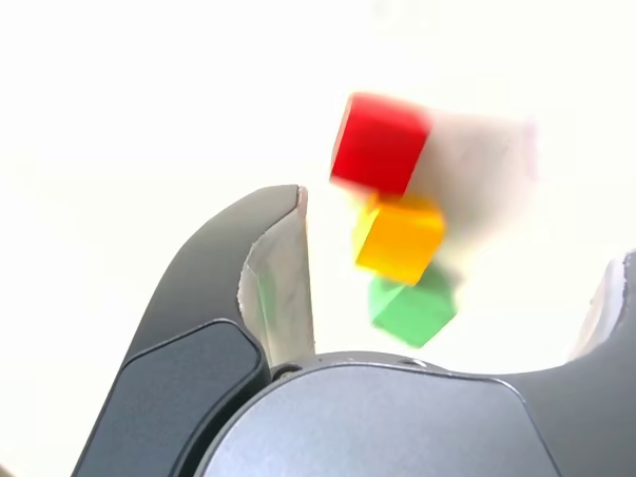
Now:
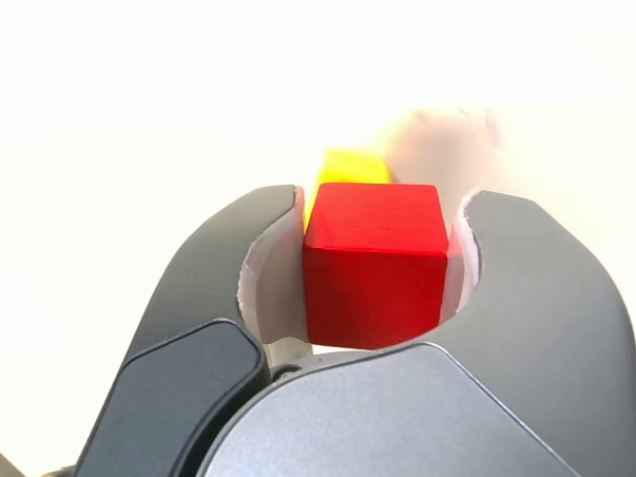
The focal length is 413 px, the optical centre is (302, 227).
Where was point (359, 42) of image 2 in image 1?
[414, 88]
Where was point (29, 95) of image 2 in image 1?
[73, 131]
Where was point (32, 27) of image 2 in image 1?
[82, 66]
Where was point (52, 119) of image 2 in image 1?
[96, 154]
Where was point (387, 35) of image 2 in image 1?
[442, 82]
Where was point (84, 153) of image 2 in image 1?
[128, 187]
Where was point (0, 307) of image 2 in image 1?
[26, 334]
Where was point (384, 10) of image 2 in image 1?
[441, 59]
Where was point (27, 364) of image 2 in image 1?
[51, 388]
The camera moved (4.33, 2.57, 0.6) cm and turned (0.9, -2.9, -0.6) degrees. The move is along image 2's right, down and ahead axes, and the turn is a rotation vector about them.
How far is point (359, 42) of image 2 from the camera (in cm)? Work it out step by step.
Same point in image 1: (414, 88)
Lens distortion: small
With the camera's turn undone = (414, 88) rotated by (-0.9, 2.9, 0.6) degrees = (438, 94)
Shift in x = 438 - 359 = 79 px
Pixels from centre = 438 - 302 = 136 px
Depth = (focal length * move right - pixels from centre * move ahead) / shift = (413 * 4.33 - 136 * 0.6) / 79 = (1788.29 - 81.6) / 79 = 1706.69 / 79 = 21.6 cm
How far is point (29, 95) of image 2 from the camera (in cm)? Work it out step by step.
Same point in image 1: (73, 131)
Lens distortion: small
With the camera's turn undone = (73, 131) rotated by (-0.9, 2.9, 0.6) degrees = (101, 138)
Shift in x = 101 - 29 = 72 px
Pixels from centre = 101 - 302 = -201 px
Depth = (focal length * move right - pixels from centre * move ahead) / shift = (413 * 4.33 - (-201) * 0.6) / 72 = (1788.29 - (-120.6)) / 72 = 1908.89 / 72 = 26.5 cm
